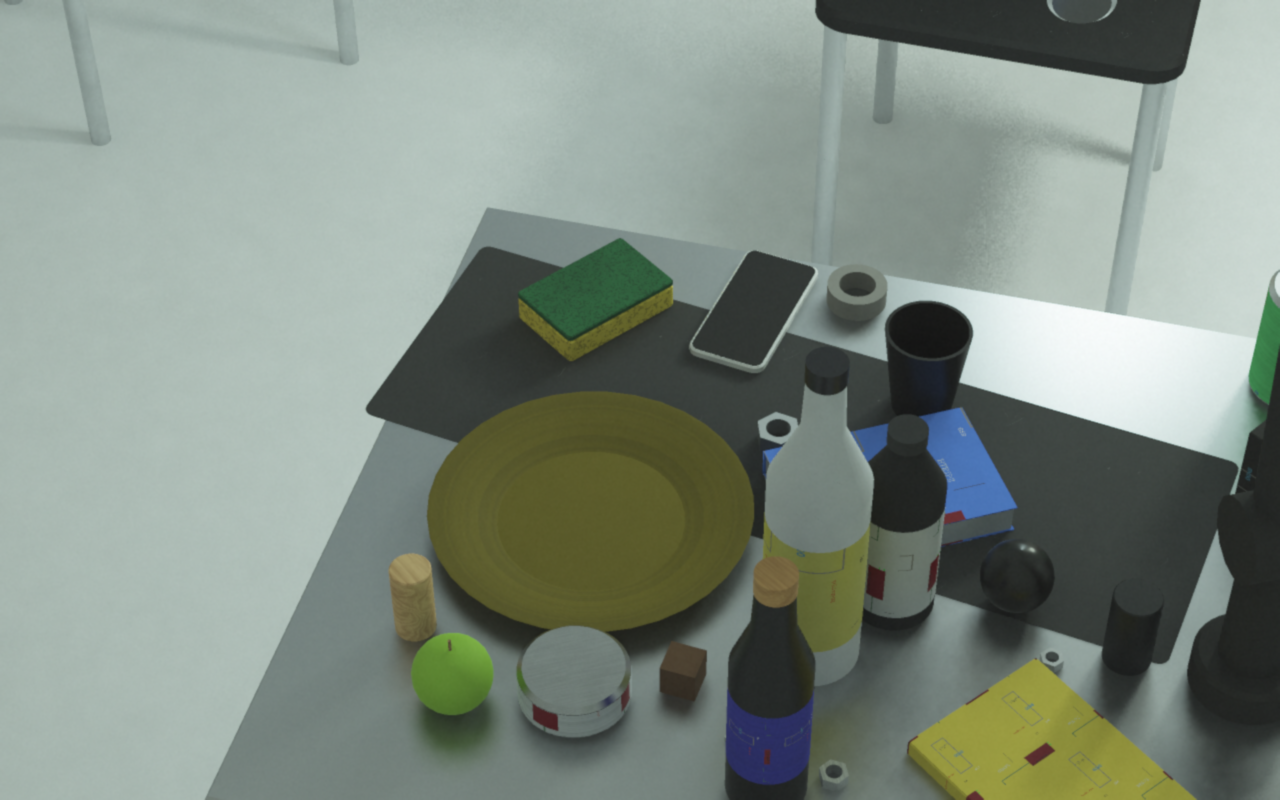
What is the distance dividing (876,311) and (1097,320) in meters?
0.19

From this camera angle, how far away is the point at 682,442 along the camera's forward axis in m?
2.03

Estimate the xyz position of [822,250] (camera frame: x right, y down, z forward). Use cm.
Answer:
(23.4, -19.1, 320.0)

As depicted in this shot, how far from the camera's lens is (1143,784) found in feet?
5.87

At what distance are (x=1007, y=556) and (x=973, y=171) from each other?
1.62 metres

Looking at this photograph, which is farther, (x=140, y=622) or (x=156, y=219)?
(x=156, y=219)

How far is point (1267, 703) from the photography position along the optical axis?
5.973 ft

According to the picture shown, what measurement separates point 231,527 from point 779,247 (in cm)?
83.9

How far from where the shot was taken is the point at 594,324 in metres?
2.11

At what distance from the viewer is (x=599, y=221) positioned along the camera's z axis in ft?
11.07

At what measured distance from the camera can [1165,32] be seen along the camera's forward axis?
9.522ft

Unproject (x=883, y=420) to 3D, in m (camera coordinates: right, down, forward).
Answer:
(0.202, 0.017, 2.069)

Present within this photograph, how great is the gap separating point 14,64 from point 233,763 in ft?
6.72

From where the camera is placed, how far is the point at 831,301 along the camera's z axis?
215.7 cm

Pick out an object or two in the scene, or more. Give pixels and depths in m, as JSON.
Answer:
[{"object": "can", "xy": [574, 681], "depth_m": 1.831}, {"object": "nut", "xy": [836, 769], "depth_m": 1.811}]

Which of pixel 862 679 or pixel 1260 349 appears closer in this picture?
pixel 862 679

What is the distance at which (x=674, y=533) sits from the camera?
1.98 metres
